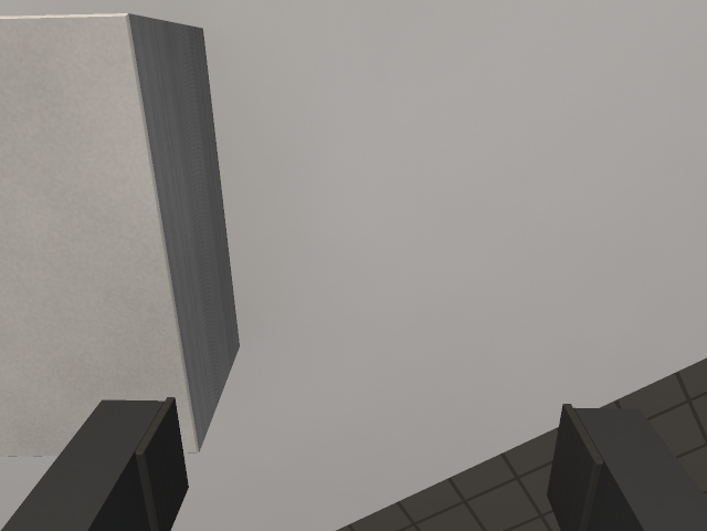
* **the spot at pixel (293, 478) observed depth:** 7 in
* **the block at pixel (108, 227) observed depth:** 4 in
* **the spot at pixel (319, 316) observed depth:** 6 in
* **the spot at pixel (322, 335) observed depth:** 7 in
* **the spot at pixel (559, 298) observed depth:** 6 in
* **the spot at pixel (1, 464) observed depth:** 7 in
